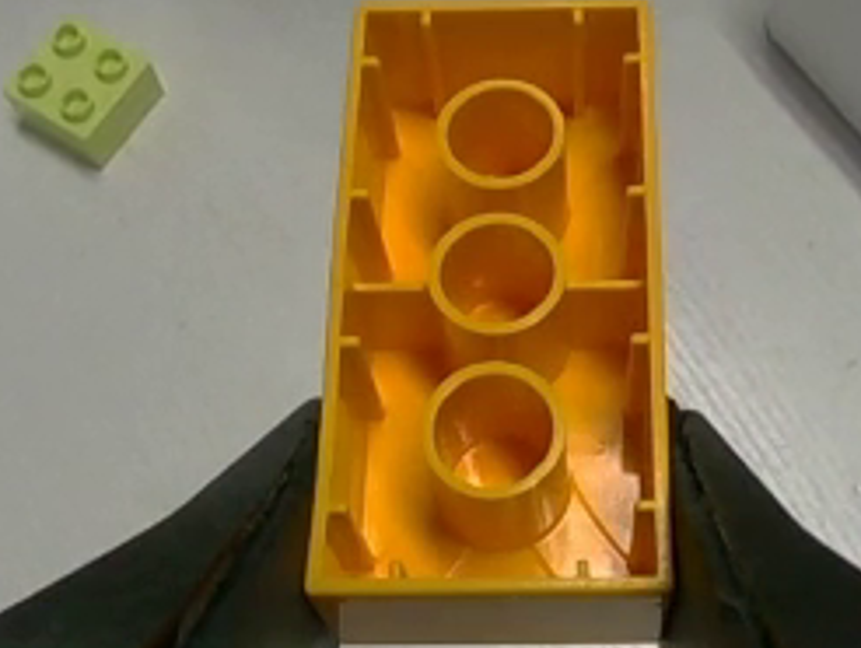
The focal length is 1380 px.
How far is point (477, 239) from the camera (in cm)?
13.7
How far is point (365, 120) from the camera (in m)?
0.148
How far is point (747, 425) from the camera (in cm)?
39.4
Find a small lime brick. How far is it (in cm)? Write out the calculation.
Location: (85, 92)
Edges: (39, 52), (131, 127)
Size in pixels = sqrt((131 - 39)^2 + (127 - 52)^2) = 119 px
True size: about 3.5 cm
Distance = focal length * true size / size in pixels = 1380 * 3.5 / 119 = 40.6 cm
